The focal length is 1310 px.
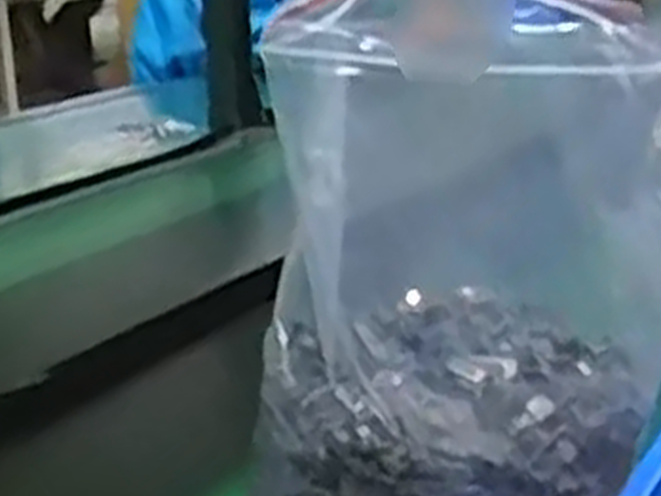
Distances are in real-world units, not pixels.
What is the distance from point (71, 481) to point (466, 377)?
0.24 metres

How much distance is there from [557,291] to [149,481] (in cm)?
21.3

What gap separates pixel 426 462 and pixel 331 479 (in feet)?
0.14

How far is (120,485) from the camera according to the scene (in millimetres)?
637

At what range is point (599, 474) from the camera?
19.75 inches

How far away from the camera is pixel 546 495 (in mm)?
486

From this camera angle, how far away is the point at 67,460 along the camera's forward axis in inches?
27.00

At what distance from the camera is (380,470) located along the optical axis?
468mm

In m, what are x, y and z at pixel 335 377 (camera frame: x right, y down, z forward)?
(0.002, 0.048, 0.489)

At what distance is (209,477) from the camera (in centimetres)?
60.6

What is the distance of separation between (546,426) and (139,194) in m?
0.87

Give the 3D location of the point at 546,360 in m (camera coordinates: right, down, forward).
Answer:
(0.092, 0.048, 0.552)

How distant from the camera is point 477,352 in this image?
55.2 cm

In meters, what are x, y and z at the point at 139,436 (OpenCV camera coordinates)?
(-0.096, 0.095, 0.668)

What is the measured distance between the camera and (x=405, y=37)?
2.04 metres

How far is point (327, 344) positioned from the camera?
0.49 meters

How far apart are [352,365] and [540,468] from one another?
8.1 cm

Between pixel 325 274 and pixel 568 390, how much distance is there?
0.11 metres
